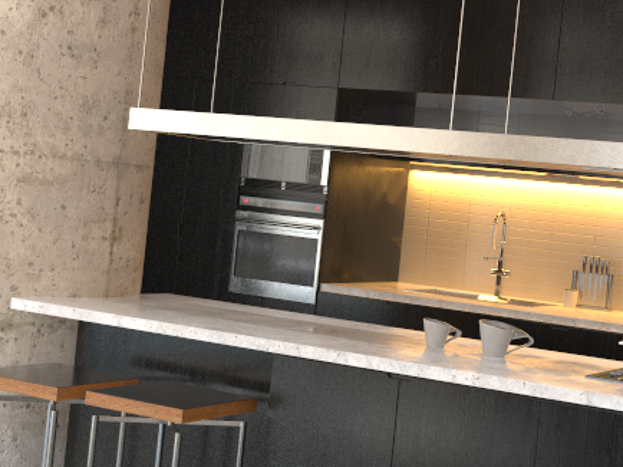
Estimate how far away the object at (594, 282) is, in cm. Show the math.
Edges: (592, 256), (592, 308)
Physical size ≈ 33.2 cm
Apparent size = 308 - 256 = 52 px
Focal length ≈ 1270 px
Distance from the camera = focal length * physical size / apparent size = 1270 * 33.2 / 52 = 810.8 cm
